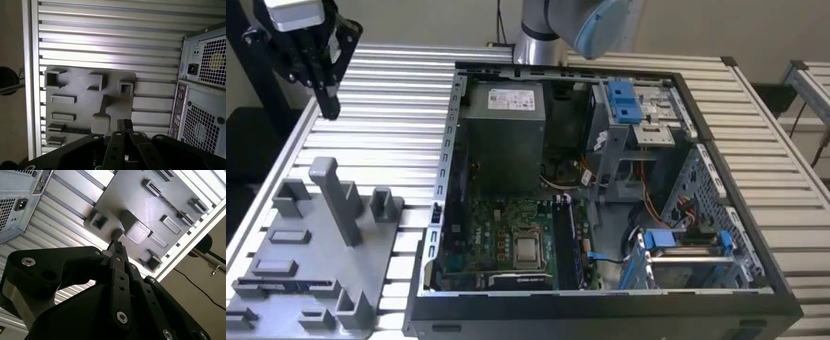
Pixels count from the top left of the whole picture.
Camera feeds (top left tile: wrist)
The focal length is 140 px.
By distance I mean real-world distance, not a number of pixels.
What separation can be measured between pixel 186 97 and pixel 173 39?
13.9 centimetres

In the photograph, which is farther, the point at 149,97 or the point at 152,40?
the point at 149,97

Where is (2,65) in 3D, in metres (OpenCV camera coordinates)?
(-0.897, -0.171, 1.119)

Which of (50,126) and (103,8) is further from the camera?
(50,126)

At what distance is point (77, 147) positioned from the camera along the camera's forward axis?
9.7 centimetres

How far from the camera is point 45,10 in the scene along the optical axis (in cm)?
31.8

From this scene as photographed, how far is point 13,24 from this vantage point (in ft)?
3.466

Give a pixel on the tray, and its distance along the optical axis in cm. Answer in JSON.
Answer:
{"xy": [69, 130], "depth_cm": 35.4}

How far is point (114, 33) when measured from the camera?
1.068 ft

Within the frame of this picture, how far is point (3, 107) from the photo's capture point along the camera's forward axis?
1172 mm

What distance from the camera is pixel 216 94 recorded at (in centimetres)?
21.2

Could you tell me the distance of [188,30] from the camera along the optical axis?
32.3 centimetres

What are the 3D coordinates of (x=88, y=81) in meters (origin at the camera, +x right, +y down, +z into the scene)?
(-0.060, -0.012, 0.339)

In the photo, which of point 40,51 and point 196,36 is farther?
point 40,51

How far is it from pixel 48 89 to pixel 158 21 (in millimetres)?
307

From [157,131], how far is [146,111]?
64mm

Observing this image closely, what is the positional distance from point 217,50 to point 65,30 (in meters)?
0.310

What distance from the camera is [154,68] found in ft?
1.116
